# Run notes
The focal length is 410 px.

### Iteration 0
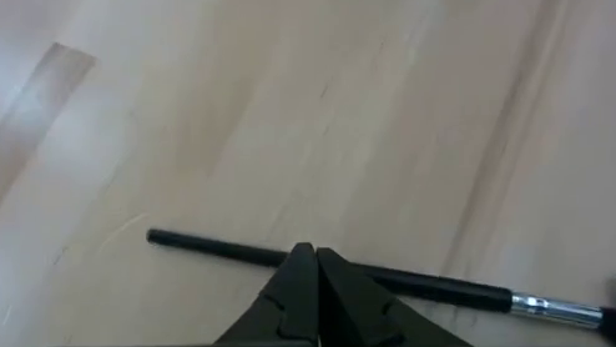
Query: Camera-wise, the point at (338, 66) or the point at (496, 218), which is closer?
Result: Between the point at (338, 66) and the point at (496, 218), the one more in the foreground is the point at (496, 218).

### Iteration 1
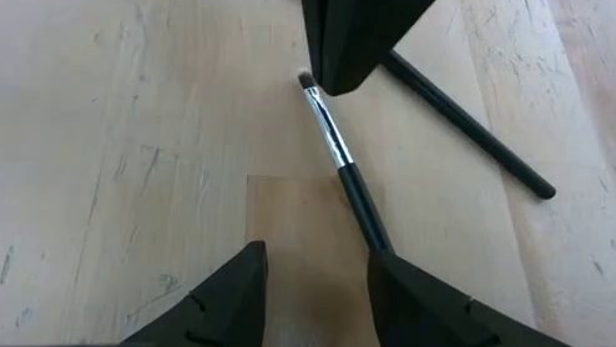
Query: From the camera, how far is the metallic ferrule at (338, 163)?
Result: The distance from the camera to the metallic ferrule at (338, 163) is 0.128 m.
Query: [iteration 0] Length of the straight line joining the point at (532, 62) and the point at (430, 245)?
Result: The distance separating the point at (532, 62) and the point at (430, 245) is roughly 0.074 m.
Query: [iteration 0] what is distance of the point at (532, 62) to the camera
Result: The distance from the camera to the point at (532, 62) is 0.145 m.
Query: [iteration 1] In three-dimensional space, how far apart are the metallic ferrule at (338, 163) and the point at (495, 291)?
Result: Measured point to point, the metallic ferrule at (338, 163) and the point at (495, 291) are 0.062 m apart.
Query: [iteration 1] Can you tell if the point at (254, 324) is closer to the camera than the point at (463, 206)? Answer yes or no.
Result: yes
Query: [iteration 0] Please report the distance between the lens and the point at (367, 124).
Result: The depth of the point at (367, 124) is 0.144 m.
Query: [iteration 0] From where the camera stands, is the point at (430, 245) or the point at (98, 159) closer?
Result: For the point at (430, 245) versus the point at (98, 159), closer to the camera is the point at (430, 245).
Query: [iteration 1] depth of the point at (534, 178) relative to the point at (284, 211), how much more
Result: The distance from the camera to the point at (534, 178) exceeds that to the point at (284, 211) by 0.024 m.
